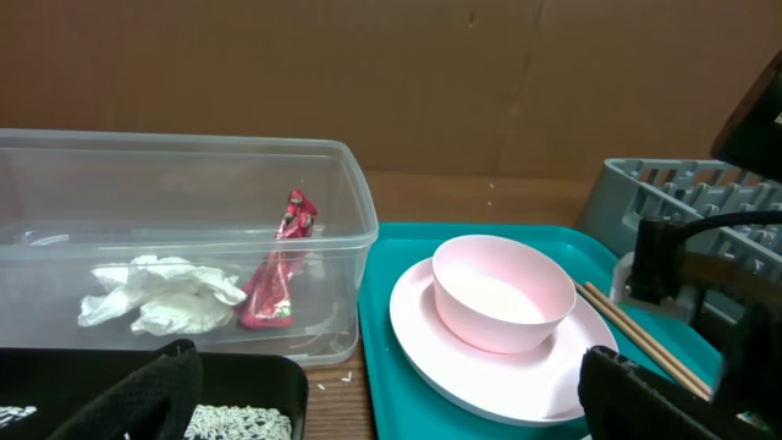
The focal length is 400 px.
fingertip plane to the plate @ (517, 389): 13.4 cm
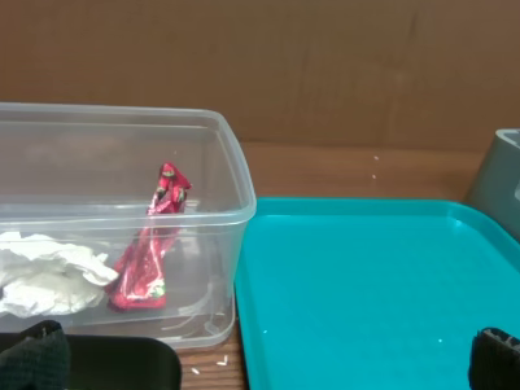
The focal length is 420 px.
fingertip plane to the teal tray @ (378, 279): 24.0 cm
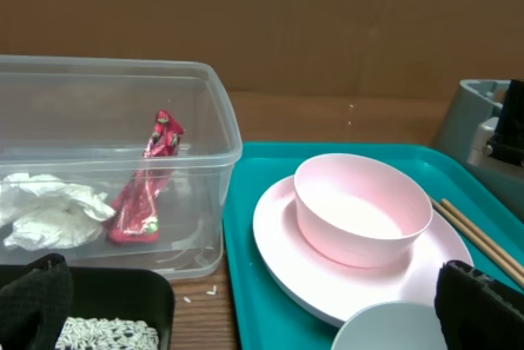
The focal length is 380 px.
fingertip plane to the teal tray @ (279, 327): 11.2 cm
